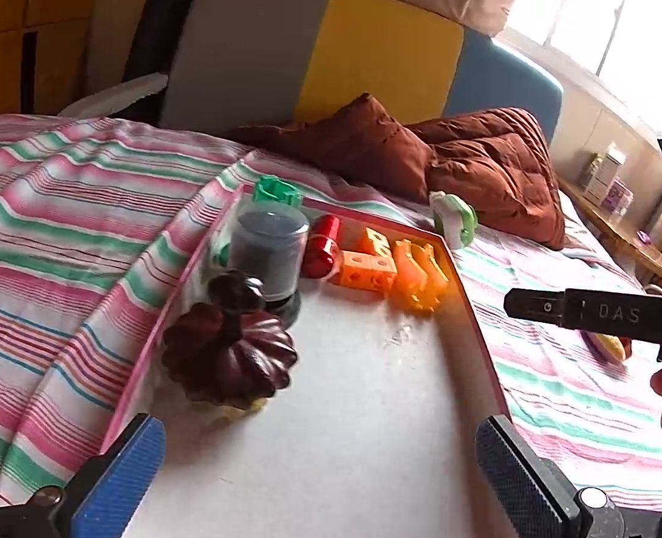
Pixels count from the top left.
> Range to pixel (364,272)? Reply in plain English.
It's 27.4 cm away.
> Range to pixel (245,149)? Reply in plain English.
It's 46.5 cm away.
> Range to pixel (406,509)? Reply in plain English.
It's 15.0 cm away.
> Range to pixel (232,152)? Reply in plain English.
It's 44.2 cm away.
